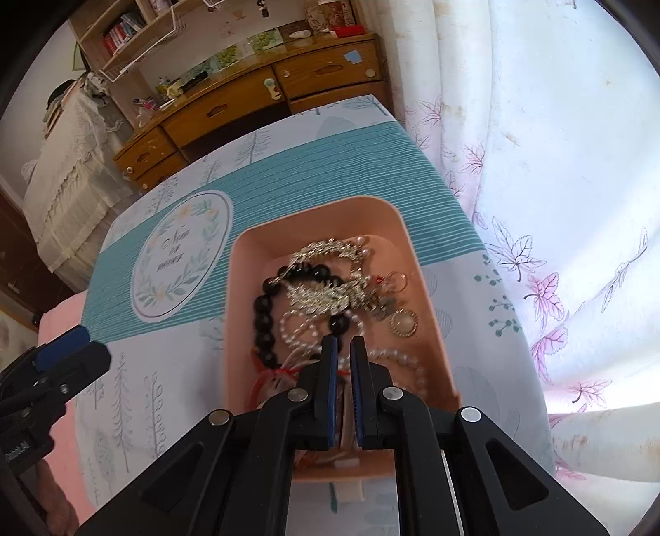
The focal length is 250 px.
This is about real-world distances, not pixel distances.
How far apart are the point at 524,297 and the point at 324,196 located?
13.81 inches

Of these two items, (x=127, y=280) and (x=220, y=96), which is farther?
(x=220, y=96)

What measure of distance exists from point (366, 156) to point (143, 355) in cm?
35.4

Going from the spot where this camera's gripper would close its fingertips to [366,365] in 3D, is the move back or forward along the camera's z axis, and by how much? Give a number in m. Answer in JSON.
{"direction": "back", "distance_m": 0.030}

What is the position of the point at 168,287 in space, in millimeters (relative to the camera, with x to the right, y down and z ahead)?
(-209, 5, 256)

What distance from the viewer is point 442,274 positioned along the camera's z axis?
0.607 ft

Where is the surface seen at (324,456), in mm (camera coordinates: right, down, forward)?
(-9, 99, 121)

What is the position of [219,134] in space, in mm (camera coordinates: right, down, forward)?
(-471, -579, 772)

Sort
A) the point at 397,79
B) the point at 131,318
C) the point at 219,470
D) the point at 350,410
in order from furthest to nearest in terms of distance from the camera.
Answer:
1. the point at 397,79
2. the point at 131,318
3. the point at 350,410
4. the point at 219,470

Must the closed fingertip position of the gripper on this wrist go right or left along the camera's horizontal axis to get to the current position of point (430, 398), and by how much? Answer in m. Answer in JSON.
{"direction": "right", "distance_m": 0.055}

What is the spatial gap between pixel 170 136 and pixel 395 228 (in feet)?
3.462

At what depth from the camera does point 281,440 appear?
59 mm

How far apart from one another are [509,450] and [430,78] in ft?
2.052

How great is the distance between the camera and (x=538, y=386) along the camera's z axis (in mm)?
128

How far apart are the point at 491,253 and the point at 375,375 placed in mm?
343

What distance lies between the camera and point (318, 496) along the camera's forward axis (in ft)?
0.431

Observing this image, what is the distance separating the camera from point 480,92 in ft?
0.886

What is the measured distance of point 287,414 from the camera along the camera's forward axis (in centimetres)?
7.0

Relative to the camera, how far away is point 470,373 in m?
0.148

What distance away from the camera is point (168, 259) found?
281 mm

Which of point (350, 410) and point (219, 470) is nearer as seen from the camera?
point (219, 470)

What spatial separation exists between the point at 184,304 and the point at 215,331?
62 millimetres

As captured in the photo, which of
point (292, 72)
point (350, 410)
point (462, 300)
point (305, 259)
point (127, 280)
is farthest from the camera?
point (292, 72)

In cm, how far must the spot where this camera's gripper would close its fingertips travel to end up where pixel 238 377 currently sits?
7.6

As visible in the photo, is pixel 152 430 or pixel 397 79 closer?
pixel 152 430

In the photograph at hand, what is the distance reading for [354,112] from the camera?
332 millimetres

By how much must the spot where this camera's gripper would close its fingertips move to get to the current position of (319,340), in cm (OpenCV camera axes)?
(-1.7, 0.4, 5.0)
